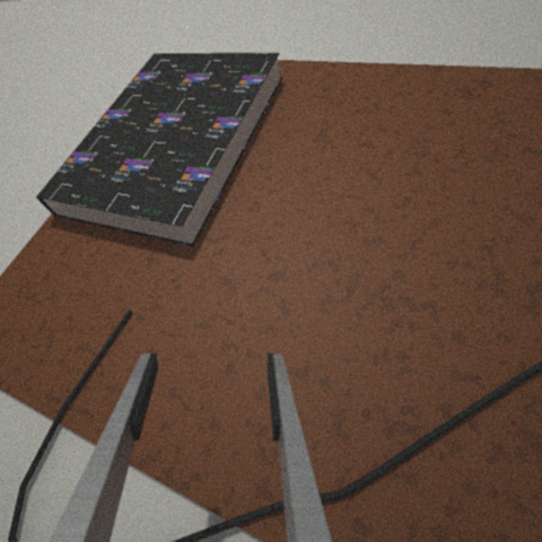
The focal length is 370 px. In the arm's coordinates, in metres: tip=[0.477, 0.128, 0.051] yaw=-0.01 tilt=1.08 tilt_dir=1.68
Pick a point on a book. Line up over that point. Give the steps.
Book: pixel (166, 146)
Spot straight below the gripper: (249, 404)
Offset right in the picture ≈ -0.058 m
Offset up in the picture ≈ 0.185 m
Picture right, in the arm's axes = (cos(yaw), sin(yaw)) = (cos(-0.01), sin(-0.01)) = (1.000, -0.010)
Picture up, in the arm's axes = (-sin(yaw), cos(yaw)) = (0.010, 1.000)
Move = offset right × picture right + offset up × picture up = -0.058 × (1.000, -0.010) + 0.185 × (0.010, 1.000) = (-0.056, 0.186) m
Goal = tip + move = (0.477, 0.128) + (-0.056, 0.186) = (0.421, 0.314) m
Length of the move = √((-0.056)² + 0.186²) = 0.194 m
Lined up to begin with (within 0.02 m)? 0.194 ≥ 0.02, so no
